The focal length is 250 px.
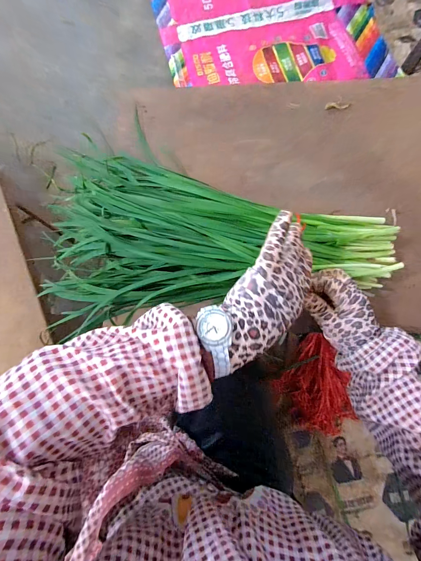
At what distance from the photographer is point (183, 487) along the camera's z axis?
31.8 centimetres

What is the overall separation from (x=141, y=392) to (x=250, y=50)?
127.3 cm

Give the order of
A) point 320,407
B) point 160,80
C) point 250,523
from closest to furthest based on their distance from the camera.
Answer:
point 250,523 → point 320,407 → point 160,80

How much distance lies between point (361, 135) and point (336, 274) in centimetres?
30.5

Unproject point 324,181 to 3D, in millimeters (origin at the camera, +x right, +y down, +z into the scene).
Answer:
(202, -177, 438)

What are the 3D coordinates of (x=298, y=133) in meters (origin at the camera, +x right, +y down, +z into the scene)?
(0.160, -0.268, 0.450)

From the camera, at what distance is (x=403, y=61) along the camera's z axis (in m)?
0.946

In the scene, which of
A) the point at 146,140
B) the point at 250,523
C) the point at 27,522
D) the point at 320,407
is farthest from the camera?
the point at 320,407

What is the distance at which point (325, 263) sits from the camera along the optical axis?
0.347 meters

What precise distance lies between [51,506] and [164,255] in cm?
28.3

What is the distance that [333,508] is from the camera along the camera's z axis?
67.2cm

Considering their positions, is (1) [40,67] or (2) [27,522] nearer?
(2) [27,522]

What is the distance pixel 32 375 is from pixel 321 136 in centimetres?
54.3

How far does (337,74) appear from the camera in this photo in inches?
36.71

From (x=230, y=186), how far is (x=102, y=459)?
50.1 centimetres

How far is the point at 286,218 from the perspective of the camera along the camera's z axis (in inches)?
9.22

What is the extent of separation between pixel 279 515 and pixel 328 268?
0.949ft

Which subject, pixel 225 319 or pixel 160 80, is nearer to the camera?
pixel 225 319

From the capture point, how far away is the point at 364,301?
0.304 m

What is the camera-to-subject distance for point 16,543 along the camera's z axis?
152mm

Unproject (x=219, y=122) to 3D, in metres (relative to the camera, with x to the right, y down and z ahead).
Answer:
(0.016, -0.301, 0.469)

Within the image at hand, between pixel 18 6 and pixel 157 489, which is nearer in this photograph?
pixel 157 489

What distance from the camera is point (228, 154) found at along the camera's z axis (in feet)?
1.468
